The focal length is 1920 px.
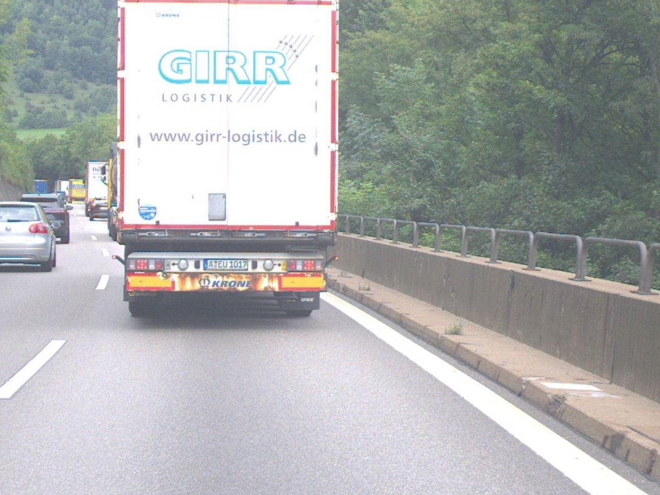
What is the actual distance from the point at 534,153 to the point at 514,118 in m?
4.15

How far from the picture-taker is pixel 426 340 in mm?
21407

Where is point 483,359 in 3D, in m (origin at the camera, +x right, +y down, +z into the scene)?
(1.42, 1.03, 17.78)

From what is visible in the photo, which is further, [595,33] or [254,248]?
[595,33]

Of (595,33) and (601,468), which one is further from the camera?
(595,33)

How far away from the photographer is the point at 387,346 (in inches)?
802

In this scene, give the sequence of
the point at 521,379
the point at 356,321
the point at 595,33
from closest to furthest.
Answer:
1. the point at 521,379
2. the point at 356,321
3. the point at 595,33

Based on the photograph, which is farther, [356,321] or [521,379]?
[356,321]

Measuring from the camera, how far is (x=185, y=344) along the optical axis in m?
21.1

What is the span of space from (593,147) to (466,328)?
2270 centimetres

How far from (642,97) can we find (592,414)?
3137cm

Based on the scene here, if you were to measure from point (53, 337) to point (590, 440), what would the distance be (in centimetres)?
990

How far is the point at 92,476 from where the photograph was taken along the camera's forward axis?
10.7 meters

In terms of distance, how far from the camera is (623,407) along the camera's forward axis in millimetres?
13414

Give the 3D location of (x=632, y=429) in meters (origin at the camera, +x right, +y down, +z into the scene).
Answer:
(1.89, 1.13, 12.06)

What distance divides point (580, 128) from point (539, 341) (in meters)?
22.9

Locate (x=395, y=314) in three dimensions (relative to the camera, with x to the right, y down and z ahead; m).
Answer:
(0.88, 0.90, 25.80)

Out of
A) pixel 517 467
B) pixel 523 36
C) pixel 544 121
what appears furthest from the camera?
pixel 523 36

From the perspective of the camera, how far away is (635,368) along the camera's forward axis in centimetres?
1479

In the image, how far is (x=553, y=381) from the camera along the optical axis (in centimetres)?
1522

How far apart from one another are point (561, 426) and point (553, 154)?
107ft

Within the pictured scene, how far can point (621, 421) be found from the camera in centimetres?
1253

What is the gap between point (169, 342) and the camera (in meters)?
20.9
